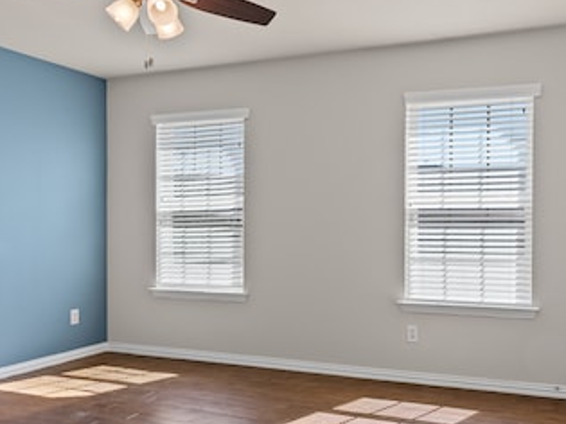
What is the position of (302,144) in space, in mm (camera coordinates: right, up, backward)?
(170, 552, -5099)

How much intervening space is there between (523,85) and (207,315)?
3220 millimetres

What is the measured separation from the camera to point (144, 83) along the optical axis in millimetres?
5886

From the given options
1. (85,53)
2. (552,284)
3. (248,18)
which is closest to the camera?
(248,18)

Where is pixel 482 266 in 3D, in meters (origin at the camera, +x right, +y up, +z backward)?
(1.45, -0.40, -4.43)

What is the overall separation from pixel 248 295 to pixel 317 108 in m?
1.66

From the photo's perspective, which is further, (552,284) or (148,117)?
(148,117)

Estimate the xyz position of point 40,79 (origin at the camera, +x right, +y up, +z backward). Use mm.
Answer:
(-2002, 1107, -5405)

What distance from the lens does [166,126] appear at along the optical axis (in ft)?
19.0

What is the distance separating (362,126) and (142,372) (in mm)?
2621

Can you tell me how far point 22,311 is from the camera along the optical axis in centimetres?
529

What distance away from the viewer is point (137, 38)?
185 inches

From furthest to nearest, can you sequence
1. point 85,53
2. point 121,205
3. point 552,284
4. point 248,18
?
point 121,205 → point 85,53 → point 552,284 → point 248,18

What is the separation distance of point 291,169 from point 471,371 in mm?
2092

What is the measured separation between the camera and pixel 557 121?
164 inches

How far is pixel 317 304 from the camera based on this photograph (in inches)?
199

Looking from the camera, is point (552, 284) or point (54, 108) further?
point (54, 108)

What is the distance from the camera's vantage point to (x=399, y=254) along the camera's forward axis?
4725 mm

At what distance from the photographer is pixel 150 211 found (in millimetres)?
5904

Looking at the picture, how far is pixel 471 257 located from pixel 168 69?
3.10 m

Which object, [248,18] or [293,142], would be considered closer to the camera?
[248,18]

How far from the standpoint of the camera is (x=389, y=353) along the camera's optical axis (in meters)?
4.76

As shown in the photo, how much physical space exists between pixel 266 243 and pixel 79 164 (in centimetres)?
190
